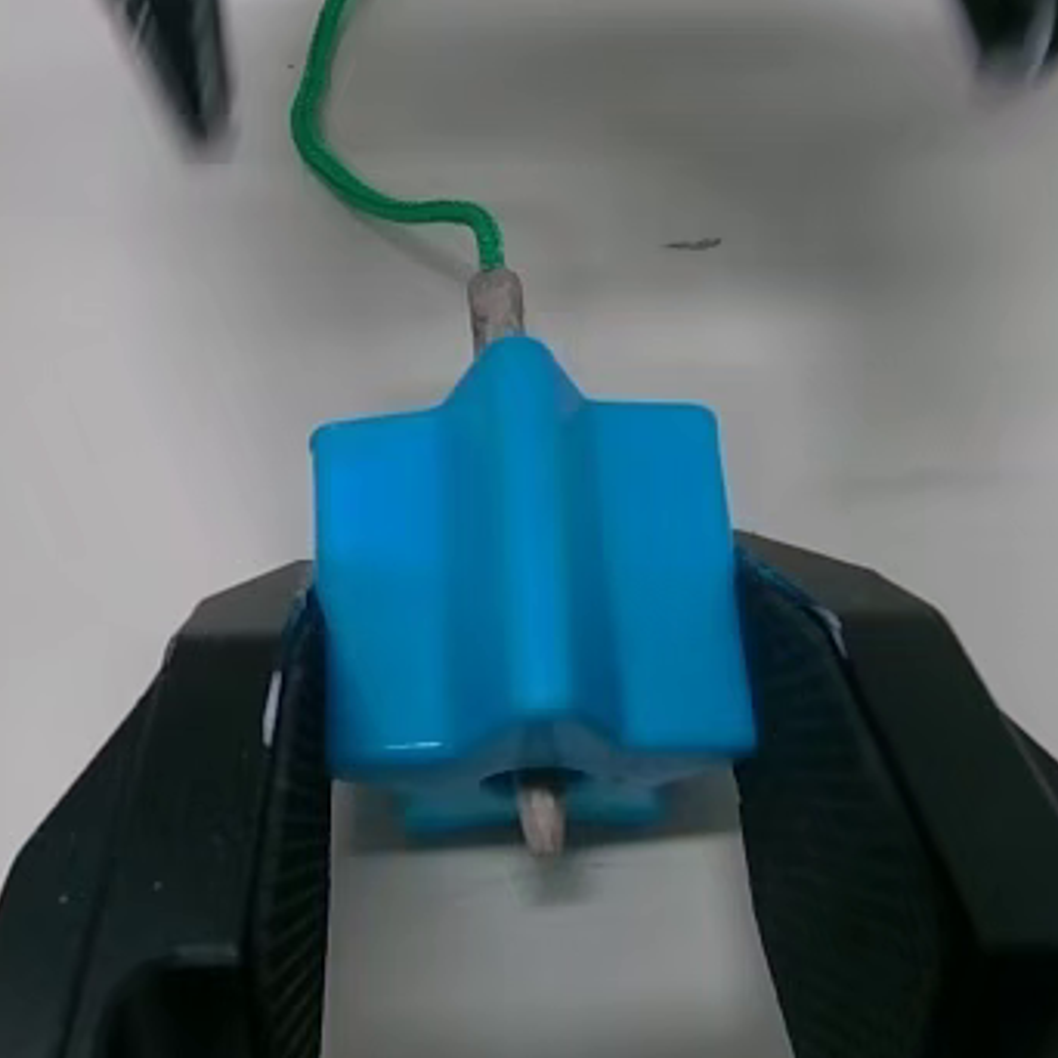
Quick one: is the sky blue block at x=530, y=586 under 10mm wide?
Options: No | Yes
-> No
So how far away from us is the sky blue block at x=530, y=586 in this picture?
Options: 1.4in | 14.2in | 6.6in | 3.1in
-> 3.1in
